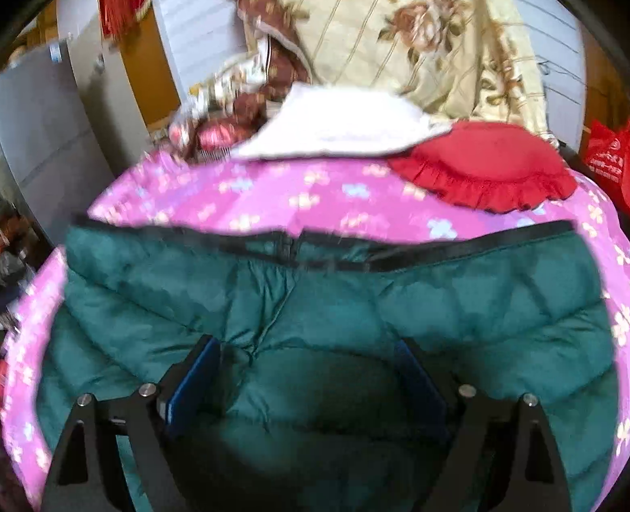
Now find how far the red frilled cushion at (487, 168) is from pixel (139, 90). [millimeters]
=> approximately 1482 millimetres
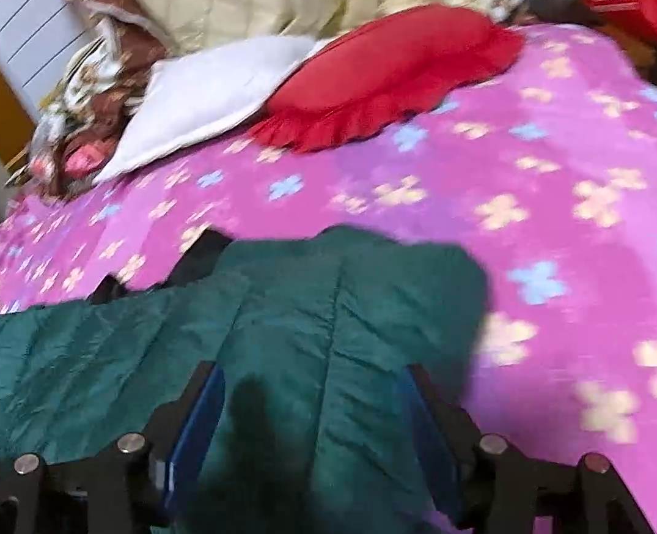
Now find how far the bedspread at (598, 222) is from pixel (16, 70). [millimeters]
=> approximately 1537 millimetres
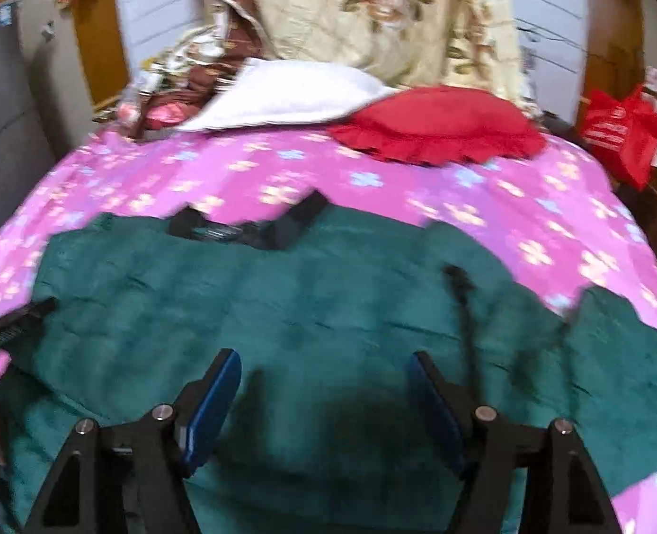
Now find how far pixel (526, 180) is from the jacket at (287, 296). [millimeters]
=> approximately 401 millimetres
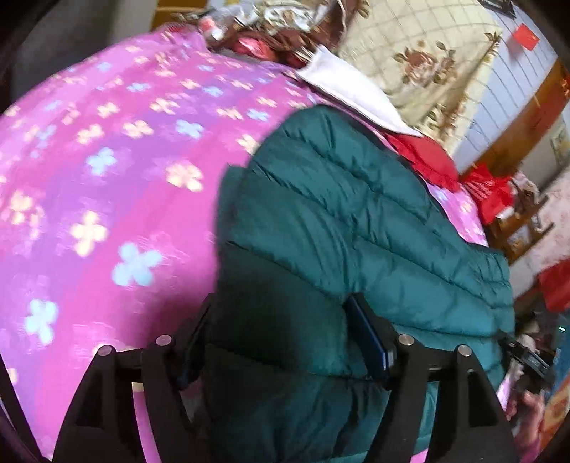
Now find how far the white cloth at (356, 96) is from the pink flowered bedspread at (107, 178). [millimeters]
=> approximately 637 millimetres
